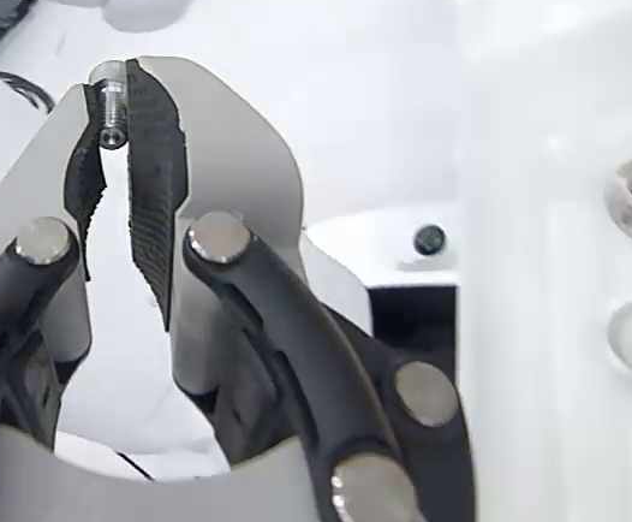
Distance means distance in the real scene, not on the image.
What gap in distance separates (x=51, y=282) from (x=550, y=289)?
40.3 cm

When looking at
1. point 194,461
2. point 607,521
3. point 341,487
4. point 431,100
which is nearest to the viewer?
point 341,487

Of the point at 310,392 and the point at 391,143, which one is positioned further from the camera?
the point at 391,143

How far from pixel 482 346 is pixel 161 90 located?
0.388 meters

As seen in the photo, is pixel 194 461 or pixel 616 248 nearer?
pixel 616 248

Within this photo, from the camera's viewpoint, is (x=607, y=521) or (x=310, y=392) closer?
(x=310, y=392)

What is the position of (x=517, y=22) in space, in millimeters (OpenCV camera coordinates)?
(170, -198, 502)

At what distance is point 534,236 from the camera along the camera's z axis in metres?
0.452

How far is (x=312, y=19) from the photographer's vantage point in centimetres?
184.9

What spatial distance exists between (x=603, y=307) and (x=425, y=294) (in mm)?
471

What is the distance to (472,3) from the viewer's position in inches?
21.39

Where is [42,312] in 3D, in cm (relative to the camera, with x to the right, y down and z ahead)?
(-3.8, 0.8, 7.9)

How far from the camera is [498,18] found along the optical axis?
0.518 metres

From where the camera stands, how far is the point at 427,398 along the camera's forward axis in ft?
0.272

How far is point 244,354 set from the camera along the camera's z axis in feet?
0.289

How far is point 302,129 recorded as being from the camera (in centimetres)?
173.0

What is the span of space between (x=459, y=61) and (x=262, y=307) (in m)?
0.511

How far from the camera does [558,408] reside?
41.9cm

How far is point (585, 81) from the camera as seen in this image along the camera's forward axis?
45.1cm

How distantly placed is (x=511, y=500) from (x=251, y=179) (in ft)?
1.238

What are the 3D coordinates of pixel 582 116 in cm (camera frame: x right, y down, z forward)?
(18.7, -10.2, 44.7)

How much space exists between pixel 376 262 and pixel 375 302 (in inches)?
2.38

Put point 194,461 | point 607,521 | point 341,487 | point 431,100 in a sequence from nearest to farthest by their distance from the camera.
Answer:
point 341,487, point 607,521, point 194,461, point 431,100
